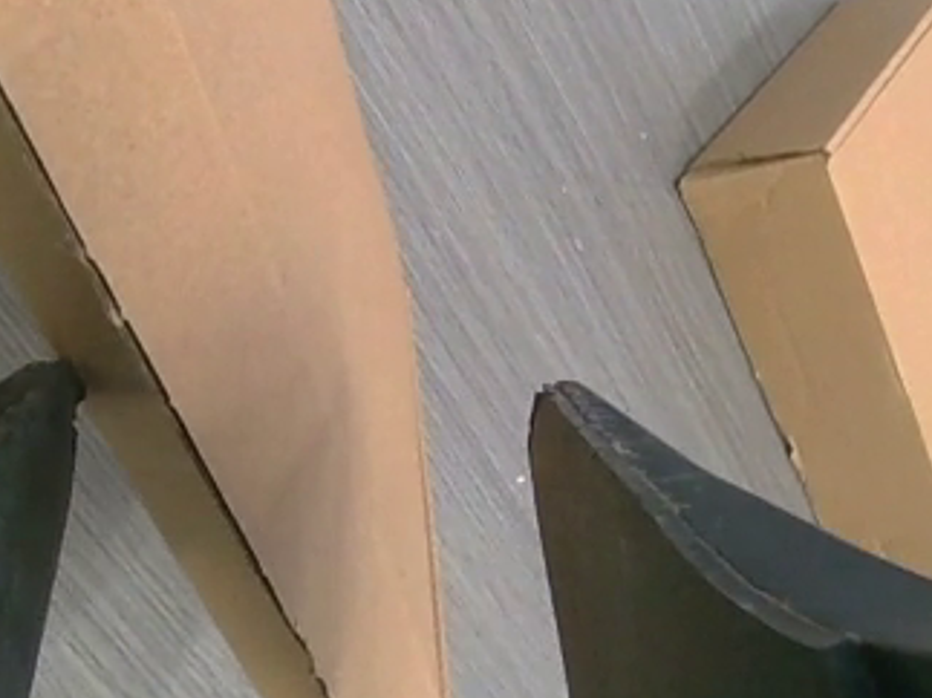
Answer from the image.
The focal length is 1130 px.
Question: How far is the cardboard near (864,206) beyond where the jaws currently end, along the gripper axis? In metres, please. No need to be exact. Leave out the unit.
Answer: 0.22

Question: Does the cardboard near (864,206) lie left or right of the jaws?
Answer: right

